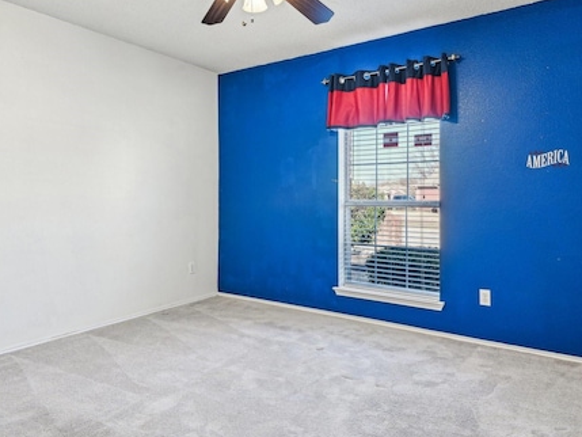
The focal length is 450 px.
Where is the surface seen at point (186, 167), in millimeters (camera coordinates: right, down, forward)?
(-1082, -533, 4609)

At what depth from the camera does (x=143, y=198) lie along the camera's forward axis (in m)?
4.19

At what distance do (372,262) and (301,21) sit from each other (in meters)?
2.14

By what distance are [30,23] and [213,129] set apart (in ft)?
6.69

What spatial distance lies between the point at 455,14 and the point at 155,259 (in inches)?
132

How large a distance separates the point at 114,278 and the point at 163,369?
133 cm

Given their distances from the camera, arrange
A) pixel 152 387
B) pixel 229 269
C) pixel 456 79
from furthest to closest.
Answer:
pixel 229 269, pixel 456 79, pixel 152 387

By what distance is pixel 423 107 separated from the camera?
3527 mm

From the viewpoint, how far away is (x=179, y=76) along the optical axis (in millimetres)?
4471

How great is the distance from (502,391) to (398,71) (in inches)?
96.9

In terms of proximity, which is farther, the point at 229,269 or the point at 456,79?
the point at 229,269

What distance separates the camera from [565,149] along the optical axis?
307 centimetres

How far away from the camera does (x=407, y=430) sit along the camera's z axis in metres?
2.21

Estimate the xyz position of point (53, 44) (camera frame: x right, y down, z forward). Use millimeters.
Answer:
(-1854, -1364, 3408)

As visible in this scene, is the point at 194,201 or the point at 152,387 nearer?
the point at 152,387

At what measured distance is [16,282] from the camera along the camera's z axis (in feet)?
10.8

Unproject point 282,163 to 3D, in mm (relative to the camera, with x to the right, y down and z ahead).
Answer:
(-82, -563, 4517)

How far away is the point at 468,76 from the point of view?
3.42 metres

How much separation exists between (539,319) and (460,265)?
0.63 meters

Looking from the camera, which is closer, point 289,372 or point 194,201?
point 289,372

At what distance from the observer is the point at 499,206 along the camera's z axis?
335cm

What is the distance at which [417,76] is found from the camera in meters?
3.56

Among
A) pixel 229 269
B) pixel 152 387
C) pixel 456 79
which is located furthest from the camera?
pixel 229 269
